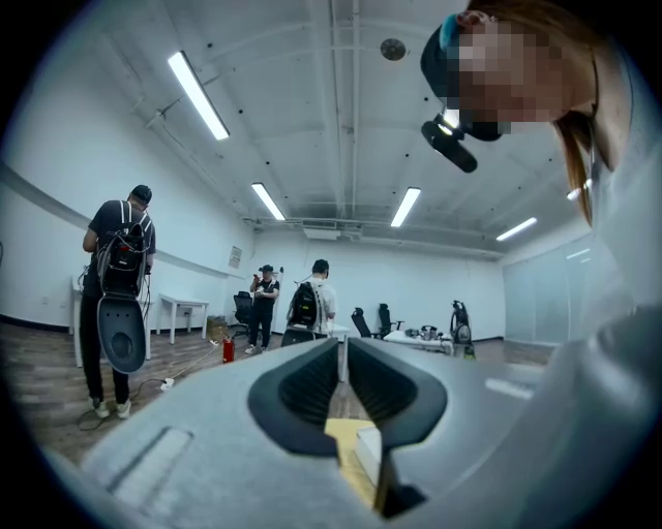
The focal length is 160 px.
> What's the distance to the spot at pixel <438, 240> from the camera position? Answer in meters.
The depth is 3.6m.
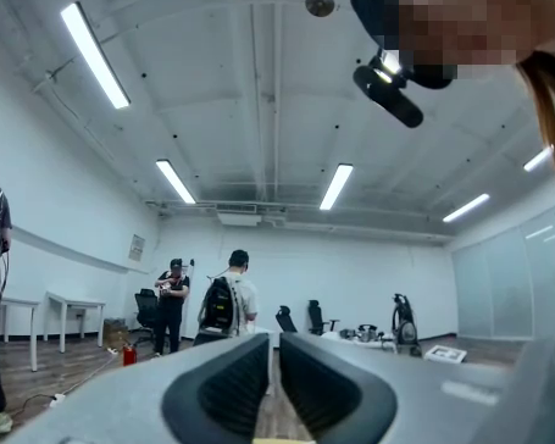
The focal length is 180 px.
> What's the distance to the spot at pixel <379, 222> from the camera position? Answer in meters.
The depth is 3.9m.
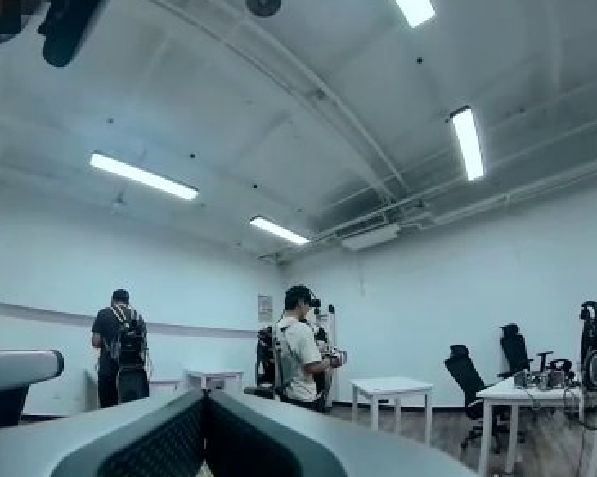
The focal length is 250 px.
> What's the distance to the spot at pixel <385, 120> from the camera position? Answer in meters.
The depth is 2.8m.
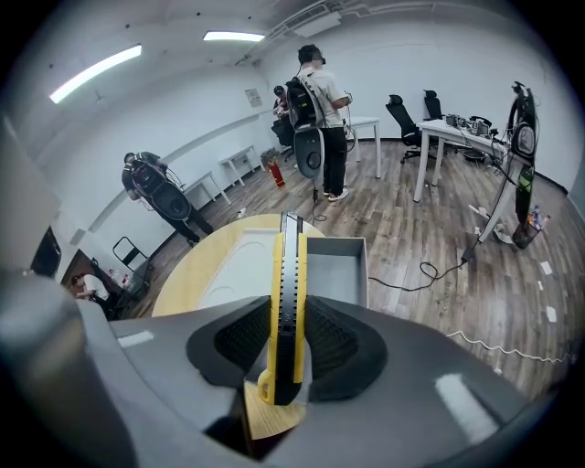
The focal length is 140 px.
> What's the distance to the spot at pixel <196, 127> from the camera position? Answer in meters.
The depth is 2.1m.
